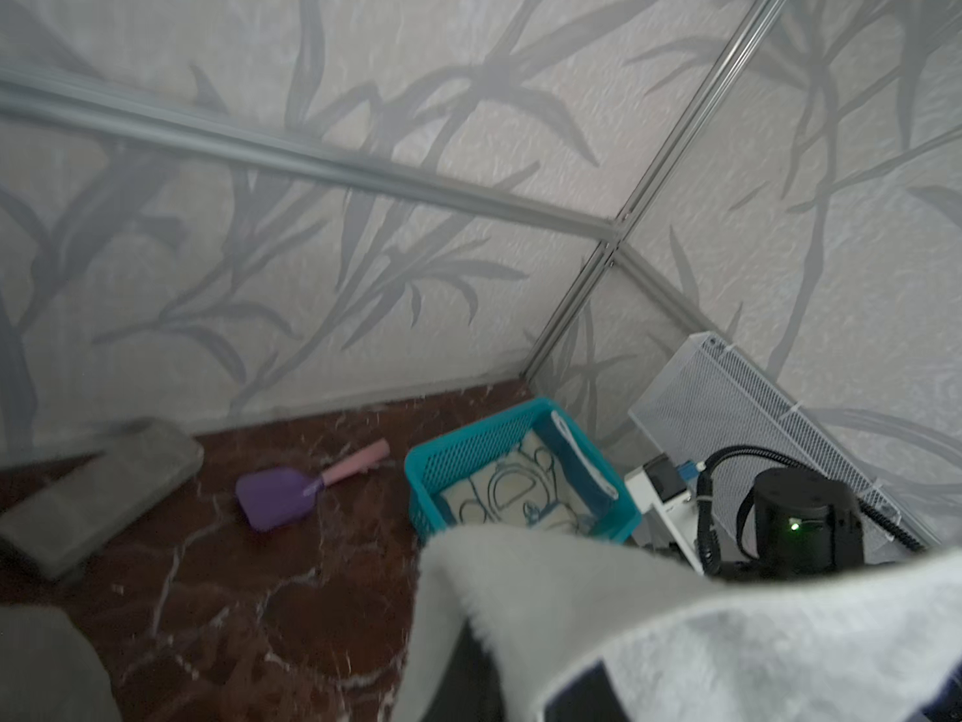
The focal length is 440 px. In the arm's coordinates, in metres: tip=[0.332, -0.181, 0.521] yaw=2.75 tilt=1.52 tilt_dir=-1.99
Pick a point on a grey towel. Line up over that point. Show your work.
Grey towel: at (6, 663)
Spot straight below the gripper: (523, 583)
Gap right in the image ≈ -0.186 m
Gap up in the image ≈ 0.091 m (measured in the arm's xy plane; from this camera angle, the point appears below the landing spot)
Image right, in the arm's axes = (cos(yaw), sin(yaw)) = (cos(2.75), sin(2.75)) = (-0.924, 0.382)
Image up, in the arm's axes = (-sin(yaw), cos(yaw)) = (-0.382, -0.924)
Move = gap right × image right + gap up × image up = -0.186 × (-0.924, 0.382) + 0.091 × (-0.382, -0.924) = (0.137, -0.155) m
Target = tip + move = (0.332, -0.181) + (0.137, -0.155) = (0.469, -0.336) m
Length of the move = √(0.137² + (-0.155)²) = 0.207 m
Already lined up (within 0.02 m)? 0.207 ≥ 0.02, so no
